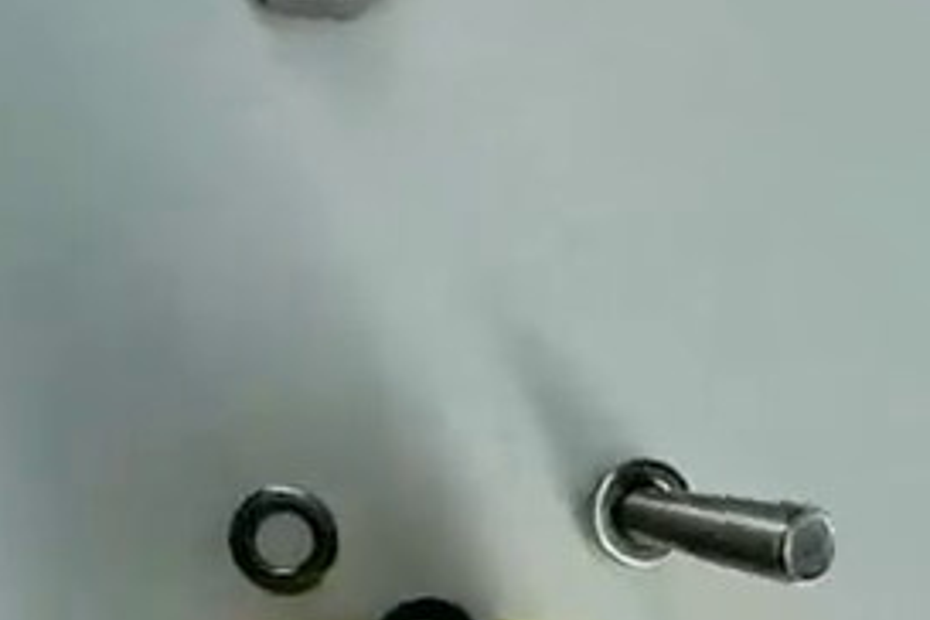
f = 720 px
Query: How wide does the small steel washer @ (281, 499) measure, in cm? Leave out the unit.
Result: 1.9
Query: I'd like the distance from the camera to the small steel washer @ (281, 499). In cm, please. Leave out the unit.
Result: 12.5
